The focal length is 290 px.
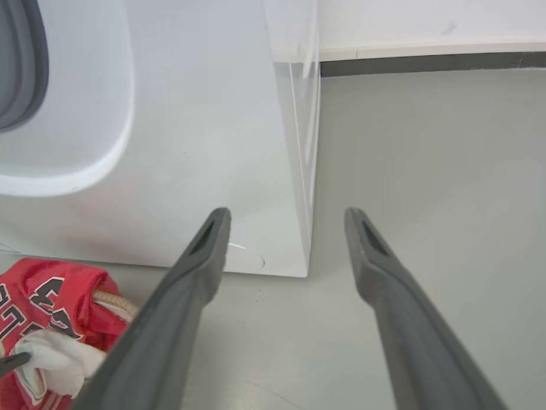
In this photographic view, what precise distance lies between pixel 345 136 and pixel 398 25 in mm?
295

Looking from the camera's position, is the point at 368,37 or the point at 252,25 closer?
the point at 252,25

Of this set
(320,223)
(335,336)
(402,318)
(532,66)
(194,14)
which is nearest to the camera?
(402,318)

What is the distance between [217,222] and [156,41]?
125 millimetres

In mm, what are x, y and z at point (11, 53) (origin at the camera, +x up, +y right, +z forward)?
(108, -187, 200)

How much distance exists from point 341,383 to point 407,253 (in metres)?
0.219

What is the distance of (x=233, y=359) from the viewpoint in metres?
0.421

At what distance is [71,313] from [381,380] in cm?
38.8

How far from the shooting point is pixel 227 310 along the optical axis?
463 millimetres

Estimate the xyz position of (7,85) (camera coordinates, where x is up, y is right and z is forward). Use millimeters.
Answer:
(95, -211, 225)

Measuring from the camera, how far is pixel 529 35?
60.6cm

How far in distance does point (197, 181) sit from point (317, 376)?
0.309 meters

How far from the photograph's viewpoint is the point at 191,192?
28.4cm

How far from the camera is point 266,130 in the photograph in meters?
0.206

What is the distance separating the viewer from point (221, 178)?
25.9 centimetres

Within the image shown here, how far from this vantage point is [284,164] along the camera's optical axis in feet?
0.764

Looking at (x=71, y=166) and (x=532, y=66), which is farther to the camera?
(x=532, y=66)

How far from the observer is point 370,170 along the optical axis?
0.573 metres

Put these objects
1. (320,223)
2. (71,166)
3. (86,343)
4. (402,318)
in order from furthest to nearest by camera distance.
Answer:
1. (320,223)
2. (86,343)
3. (71,166)
4. (402,318)

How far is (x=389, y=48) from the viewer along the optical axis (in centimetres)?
68.9

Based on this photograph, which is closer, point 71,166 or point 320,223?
point 71,166

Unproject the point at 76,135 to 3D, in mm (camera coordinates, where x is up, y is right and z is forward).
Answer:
(65, -185, 271)

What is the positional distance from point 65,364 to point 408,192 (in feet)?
1.844
